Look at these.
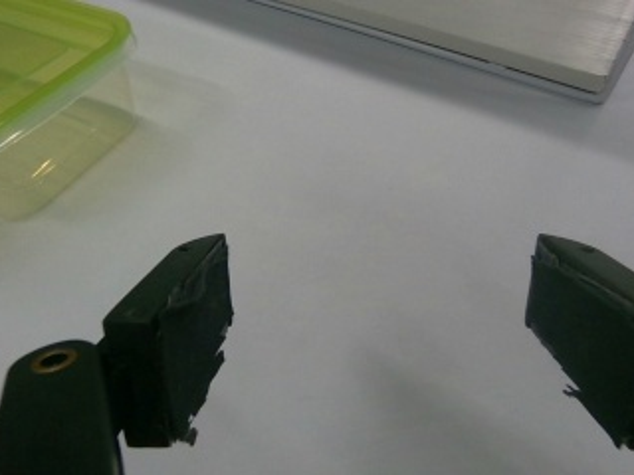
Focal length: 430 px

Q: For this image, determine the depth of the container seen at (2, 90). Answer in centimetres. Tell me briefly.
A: Close to 24.9 cm.
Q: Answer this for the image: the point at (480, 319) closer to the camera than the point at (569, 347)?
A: No.
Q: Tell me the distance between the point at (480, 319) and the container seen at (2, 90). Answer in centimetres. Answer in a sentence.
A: They're about 27.7 cm apart.
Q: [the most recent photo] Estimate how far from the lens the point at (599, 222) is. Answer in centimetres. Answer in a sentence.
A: That's 17.3 cm.
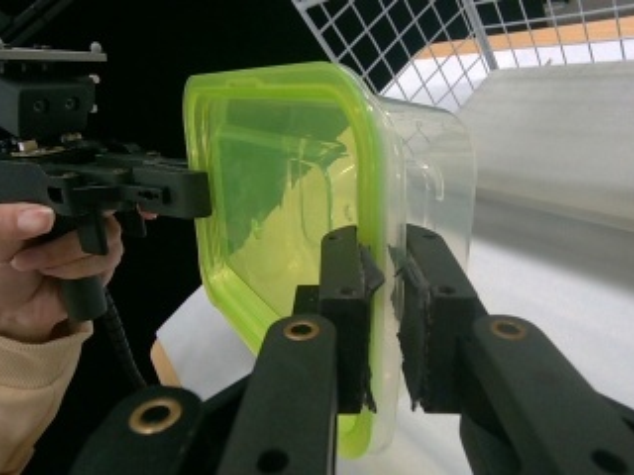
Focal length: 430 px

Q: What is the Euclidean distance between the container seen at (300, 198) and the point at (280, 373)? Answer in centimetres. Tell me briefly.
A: approx 13.0 cm
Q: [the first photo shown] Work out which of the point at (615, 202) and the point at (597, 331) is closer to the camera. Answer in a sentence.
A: The closer one is the point at (597, 331).
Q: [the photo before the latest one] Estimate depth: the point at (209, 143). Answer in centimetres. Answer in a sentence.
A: That's 22.2 cm.
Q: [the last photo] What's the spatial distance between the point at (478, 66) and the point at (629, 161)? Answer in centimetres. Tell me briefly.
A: Straight line: 23.9 cm.
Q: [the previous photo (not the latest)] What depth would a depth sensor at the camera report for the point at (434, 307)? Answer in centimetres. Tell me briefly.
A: 15.6 cm, roughly.
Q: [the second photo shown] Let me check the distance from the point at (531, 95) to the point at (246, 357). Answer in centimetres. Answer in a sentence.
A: The distance is about 35.5 cm.
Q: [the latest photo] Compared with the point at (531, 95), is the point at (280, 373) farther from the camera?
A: No.
